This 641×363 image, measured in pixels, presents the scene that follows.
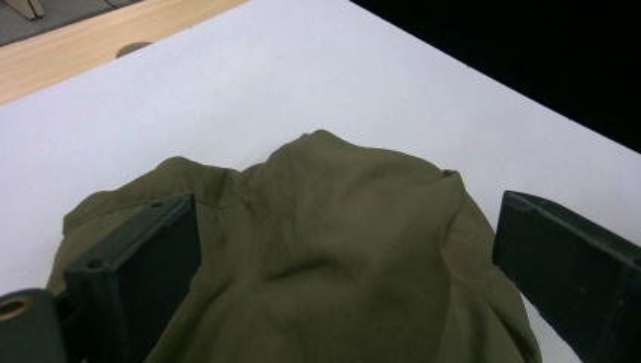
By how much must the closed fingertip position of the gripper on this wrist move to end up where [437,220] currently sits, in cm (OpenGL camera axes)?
(3.1, -0.6, 0.0)

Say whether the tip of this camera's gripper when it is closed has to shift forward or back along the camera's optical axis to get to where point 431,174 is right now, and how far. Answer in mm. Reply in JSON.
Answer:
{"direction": "forward", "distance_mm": 20}

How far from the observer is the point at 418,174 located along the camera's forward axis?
132 millimetres

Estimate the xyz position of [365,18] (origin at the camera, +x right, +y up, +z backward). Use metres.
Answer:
(0.057, 0.211, -0.423)

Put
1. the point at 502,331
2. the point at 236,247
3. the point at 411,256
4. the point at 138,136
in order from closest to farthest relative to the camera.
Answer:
1. the point at 411,256
2. the point at 502,331
3. the point at 236,247
4. the point at 138,136

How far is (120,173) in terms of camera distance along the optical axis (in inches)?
9.18

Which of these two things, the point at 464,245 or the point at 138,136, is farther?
the point at 138,136

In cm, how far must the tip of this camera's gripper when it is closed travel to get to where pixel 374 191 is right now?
1.5

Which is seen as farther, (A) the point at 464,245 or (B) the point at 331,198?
(A) the point at 464,245

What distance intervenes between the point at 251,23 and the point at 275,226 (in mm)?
308

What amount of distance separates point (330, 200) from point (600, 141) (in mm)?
390

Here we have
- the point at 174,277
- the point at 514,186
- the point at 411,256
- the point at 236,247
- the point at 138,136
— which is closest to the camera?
the point at 174,277

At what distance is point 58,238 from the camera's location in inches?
7.87

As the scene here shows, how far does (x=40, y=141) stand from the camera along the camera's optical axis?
0.235 m

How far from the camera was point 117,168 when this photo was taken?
0.770 ft

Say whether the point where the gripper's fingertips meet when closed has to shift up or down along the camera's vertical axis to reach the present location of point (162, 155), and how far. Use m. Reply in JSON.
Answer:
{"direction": "up", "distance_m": 0.028}

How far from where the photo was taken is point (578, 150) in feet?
1.121

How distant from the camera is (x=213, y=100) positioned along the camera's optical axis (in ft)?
0.954

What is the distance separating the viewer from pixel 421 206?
0.381ft

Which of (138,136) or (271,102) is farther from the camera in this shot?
(271,102)

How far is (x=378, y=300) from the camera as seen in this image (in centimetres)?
9.9

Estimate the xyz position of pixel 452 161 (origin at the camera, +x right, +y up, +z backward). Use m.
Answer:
(0.122, 0.019, -0.302)

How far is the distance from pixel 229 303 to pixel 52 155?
0.192m

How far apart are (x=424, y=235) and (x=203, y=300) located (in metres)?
0.090

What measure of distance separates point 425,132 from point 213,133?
0.196m

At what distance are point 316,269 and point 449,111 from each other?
11.22 inches

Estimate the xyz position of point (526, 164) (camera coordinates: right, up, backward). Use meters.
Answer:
(0.200, 0.017, -0.316)
